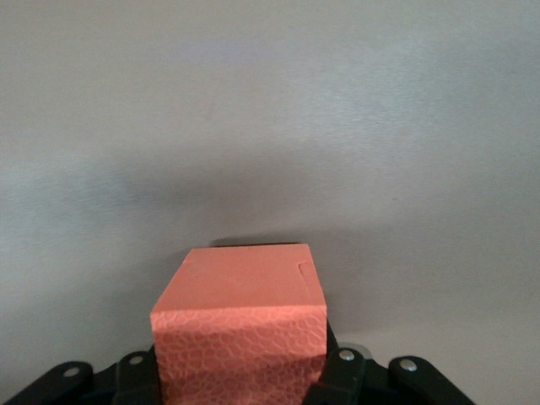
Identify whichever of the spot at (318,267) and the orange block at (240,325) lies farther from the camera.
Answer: Probably the spot at (318,267).
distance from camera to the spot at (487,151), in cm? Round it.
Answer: It's 16 cm away.
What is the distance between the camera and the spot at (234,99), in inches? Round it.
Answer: 6 in, roughly.
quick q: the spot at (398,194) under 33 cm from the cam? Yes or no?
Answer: Yes.
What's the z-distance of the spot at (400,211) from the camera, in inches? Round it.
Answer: About 7 in.
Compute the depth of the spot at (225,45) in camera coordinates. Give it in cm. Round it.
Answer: I'd estimate 16 cm.
